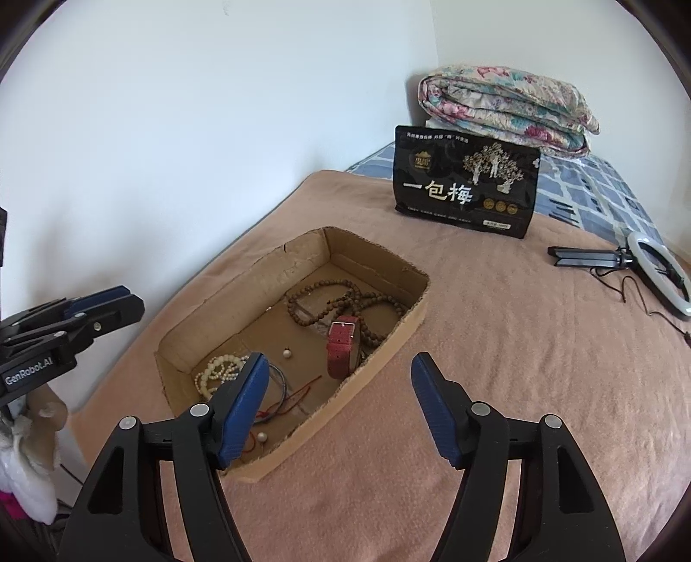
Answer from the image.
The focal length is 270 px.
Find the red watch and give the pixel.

(x=341, y=346)

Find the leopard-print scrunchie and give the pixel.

I don't see the leopard-print scrunchie anywhere in the frame.

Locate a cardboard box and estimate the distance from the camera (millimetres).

(x=207, y=311), 272 mm

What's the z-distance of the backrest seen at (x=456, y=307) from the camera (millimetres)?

I can't spot any backrest.

